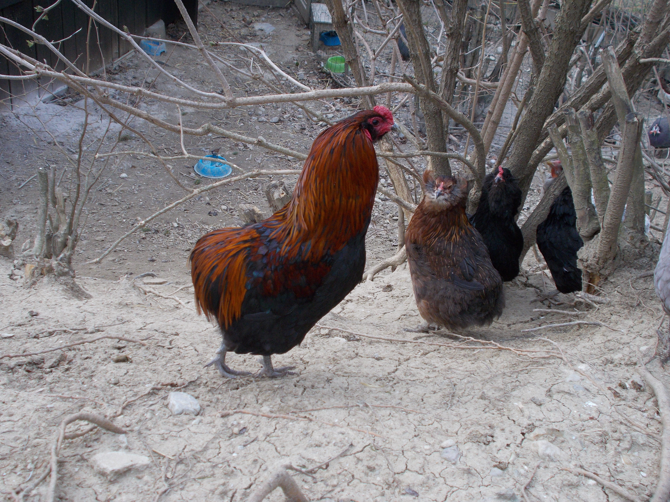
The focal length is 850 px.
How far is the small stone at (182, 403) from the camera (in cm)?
138.5
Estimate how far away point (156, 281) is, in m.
2.24
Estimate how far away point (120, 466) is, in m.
1.17
